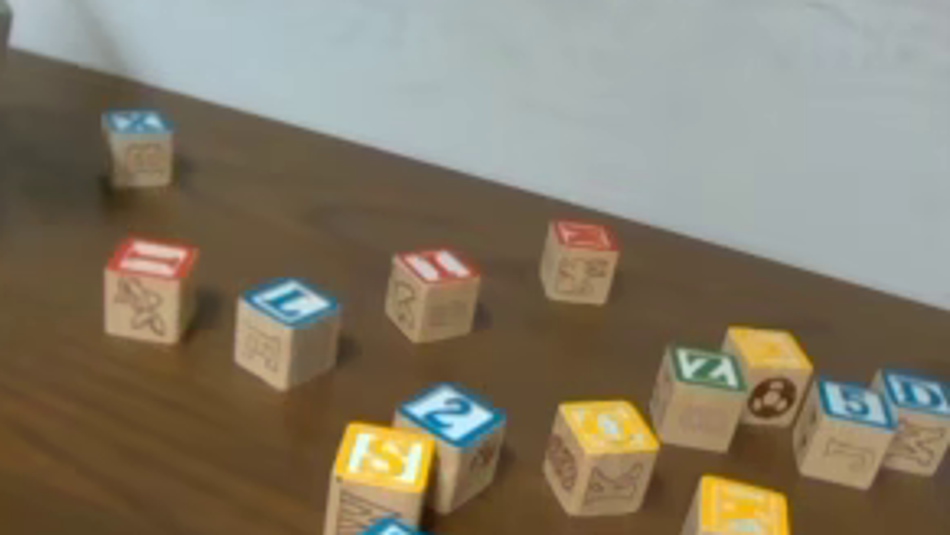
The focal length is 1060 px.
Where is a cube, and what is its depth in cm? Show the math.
Location: (445, 412)
Edge pixels: (436, 387), (479, 490)
Apparent span = √((479 − 436)² + (490 − 387)²) = 112 px
Physical span ≈ 4.0 cm
Distance from the camera = focal length × physical span ÷ apparent span = 1060 × 4.0 ÷ 112 = 37.9 cm
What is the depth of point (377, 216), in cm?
56.8
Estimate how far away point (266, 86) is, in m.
0.66
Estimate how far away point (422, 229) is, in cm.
56.6
